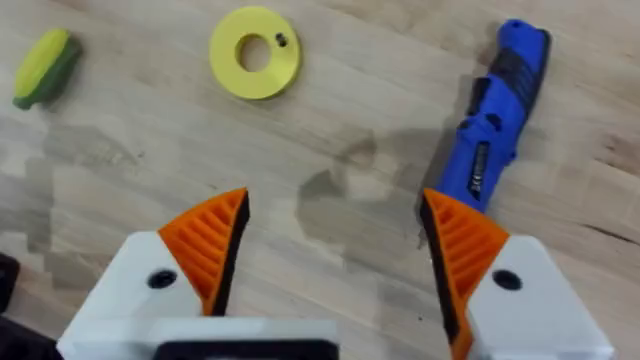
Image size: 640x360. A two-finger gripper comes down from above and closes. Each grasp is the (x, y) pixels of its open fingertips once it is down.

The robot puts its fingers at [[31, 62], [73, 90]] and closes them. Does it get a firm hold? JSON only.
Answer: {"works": true}

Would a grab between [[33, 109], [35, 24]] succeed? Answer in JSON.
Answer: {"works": false, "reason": "slips"}

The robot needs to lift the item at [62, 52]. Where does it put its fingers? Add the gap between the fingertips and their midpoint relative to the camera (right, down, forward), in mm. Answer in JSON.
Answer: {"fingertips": [[39, 34], [65, 111]], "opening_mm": 84, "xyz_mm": [-287, -107, 385]}

